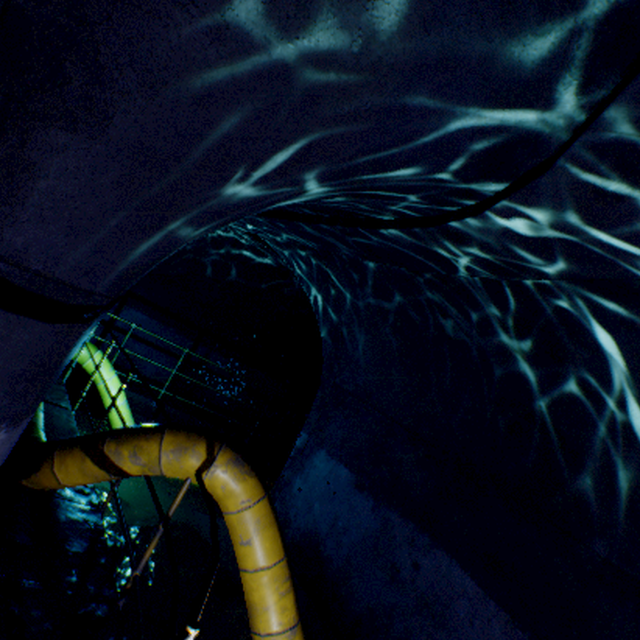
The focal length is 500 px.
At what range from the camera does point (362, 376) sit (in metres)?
7.58

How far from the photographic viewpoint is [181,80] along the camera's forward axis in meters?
1.69

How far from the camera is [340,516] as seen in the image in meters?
7.08

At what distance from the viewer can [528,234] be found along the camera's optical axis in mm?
3062

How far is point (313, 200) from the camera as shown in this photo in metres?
3.36

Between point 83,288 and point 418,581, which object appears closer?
point 83,288

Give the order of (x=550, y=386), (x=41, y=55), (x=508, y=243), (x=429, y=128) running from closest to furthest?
(x=41, y=55) → (x=429, y=128) → (x=508, y=243) → (x=550, y=386)

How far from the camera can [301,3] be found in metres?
1.52

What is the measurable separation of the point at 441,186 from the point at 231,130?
149cm

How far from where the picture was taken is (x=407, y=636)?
18.5 ft

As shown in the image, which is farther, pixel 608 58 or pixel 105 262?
pixel 105 262

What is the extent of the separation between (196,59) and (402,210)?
250 cm

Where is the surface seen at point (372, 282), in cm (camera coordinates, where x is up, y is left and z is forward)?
(51, -65, 662)

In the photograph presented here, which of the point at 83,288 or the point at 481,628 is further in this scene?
the point at 481,628

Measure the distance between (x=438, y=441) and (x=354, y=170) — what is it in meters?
4.41

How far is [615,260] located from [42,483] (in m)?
4.62

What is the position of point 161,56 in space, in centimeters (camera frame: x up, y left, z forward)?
(90, 54, 159)

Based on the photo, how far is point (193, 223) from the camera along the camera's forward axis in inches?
104

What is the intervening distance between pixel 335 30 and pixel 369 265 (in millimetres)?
4734

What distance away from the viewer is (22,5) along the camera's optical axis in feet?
4.52

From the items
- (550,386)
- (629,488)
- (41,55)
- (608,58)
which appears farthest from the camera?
(550,386)

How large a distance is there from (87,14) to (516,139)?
1814 millimetres

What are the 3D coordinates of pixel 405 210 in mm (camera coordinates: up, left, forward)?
(850, -636, 3879)
